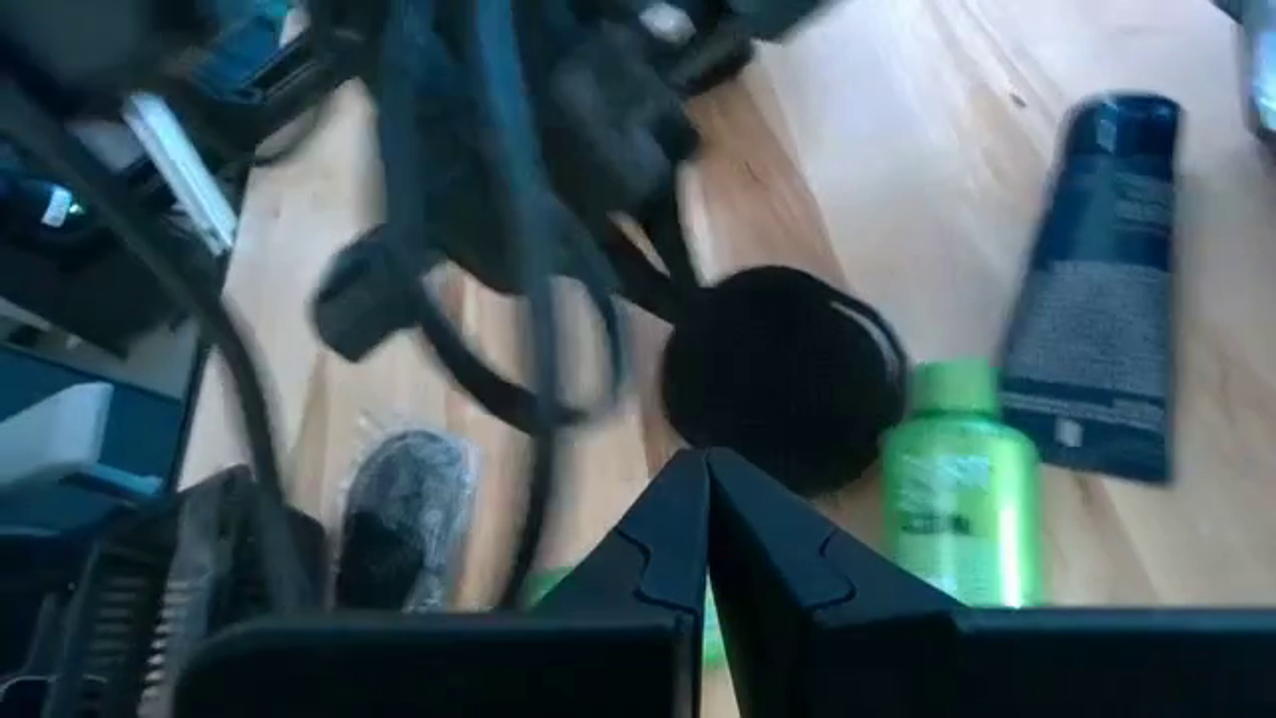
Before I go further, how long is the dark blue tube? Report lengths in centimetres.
10.6

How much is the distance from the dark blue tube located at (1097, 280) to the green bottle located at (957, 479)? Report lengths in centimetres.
7.0

